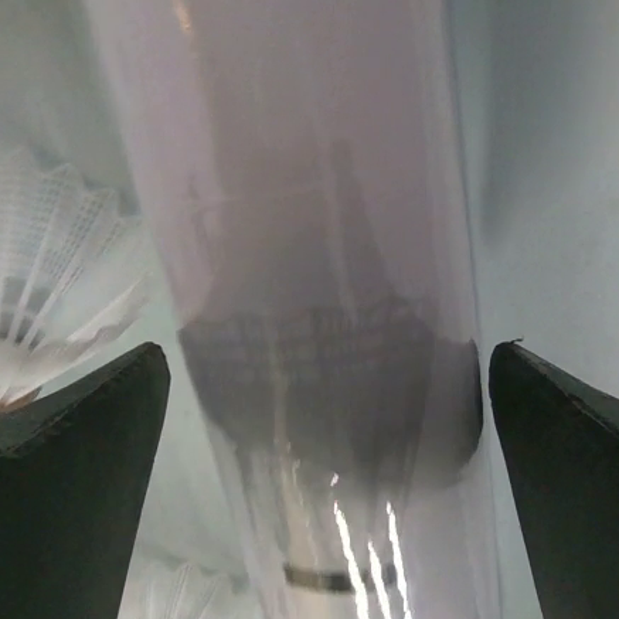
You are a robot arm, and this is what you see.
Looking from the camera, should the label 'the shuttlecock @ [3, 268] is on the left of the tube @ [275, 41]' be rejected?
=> no
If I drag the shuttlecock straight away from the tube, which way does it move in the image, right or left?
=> left
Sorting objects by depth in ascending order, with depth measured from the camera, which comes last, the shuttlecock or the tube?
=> the shuttlecock
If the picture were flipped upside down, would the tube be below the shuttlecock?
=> yes
